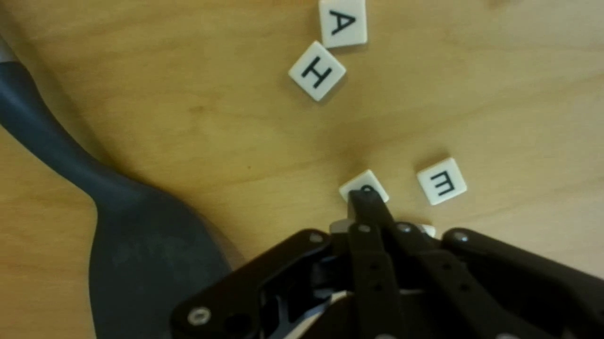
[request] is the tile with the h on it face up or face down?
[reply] face up
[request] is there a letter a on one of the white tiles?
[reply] yes, one of the white tiles has an a on it.
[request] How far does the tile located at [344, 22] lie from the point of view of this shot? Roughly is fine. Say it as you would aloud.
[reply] One hundred forty-three millimetres
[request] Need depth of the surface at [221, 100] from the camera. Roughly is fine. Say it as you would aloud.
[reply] One hundred sixty-four millimetres
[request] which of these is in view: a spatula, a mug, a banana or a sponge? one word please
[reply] spatula
